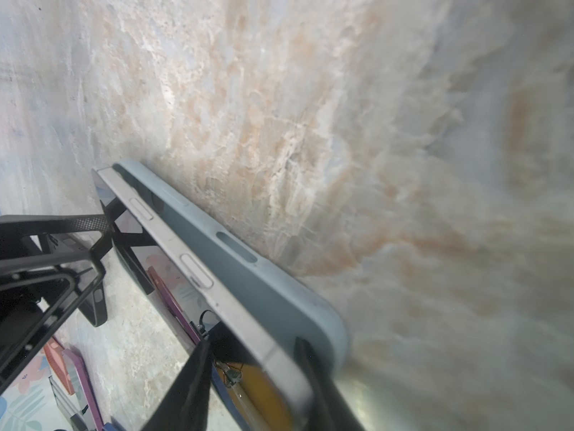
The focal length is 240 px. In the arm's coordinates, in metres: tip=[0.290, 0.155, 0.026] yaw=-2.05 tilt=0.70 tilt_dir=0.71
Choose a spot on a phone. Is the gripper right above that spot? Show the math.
Phone: at (169, 241)
Spot straight below the gripper: (273, 331)
Error right in the picture ≈ -0.033 m
Error up in the picture ≈ 0.039 m
Picture right, in the arm's axes = (cos(yaw), sin(yaw)) = (cos(-2.05), sin(-2.05)) = (-0.461, -0.887)
Picture up, in the arm's axes = (-sin(yaw), cos(yaw)) = (0.887, -0.461)
Move = error right · picture right + error up · picture up = -0.033 · (-0.461, -0.887) + 0.039 · (0.887, -0.461) = (0.050, 0.011) m
Target = tip + move = (0.290, 0.155) + (0.050, 0.011) = (0.340, 0.166) m
Length of the move = √(0.050² + 0.011²) = 0.051 m
Lined up (within 0.02 m)? 0.051 ≥ 0.02, so no
